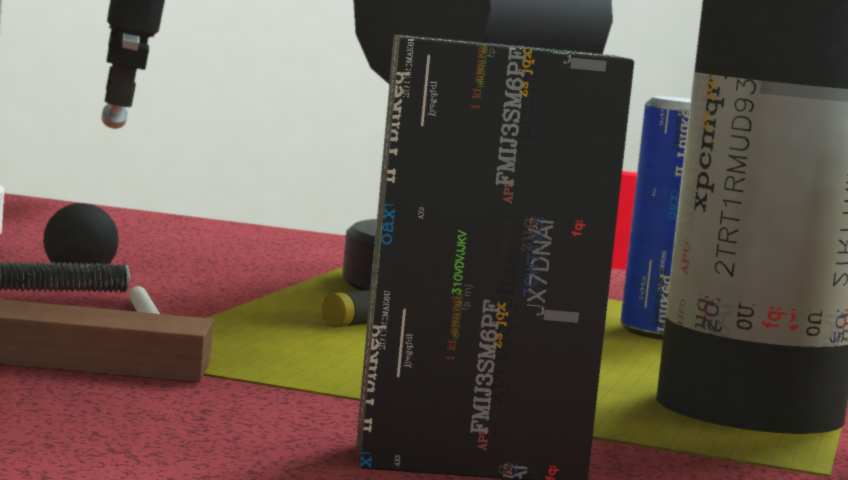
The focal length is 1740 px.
- What's the depth of the box at (492, 259) in this frame? Measure in millimeters. Return JSON.
- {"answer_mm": 649}
- What's the depth of the spot at pixel (679, 130) in this frame? Measure in millimeters. Return JSON.
- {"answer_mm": 958}
- What's the depth of the bolt at (64, 277) in this frame? Measure in millimeters. Return JSON.
- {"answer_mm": 923}
- What's the depth of the ball at (81, 235) in this frame? Measure in millimeters. Return JSON.
- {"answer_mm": 982}
- What's the depth of the spot at pixel (644, 138) in this frame? Measure in millimeters. Return JSON.
- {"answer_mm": 976}
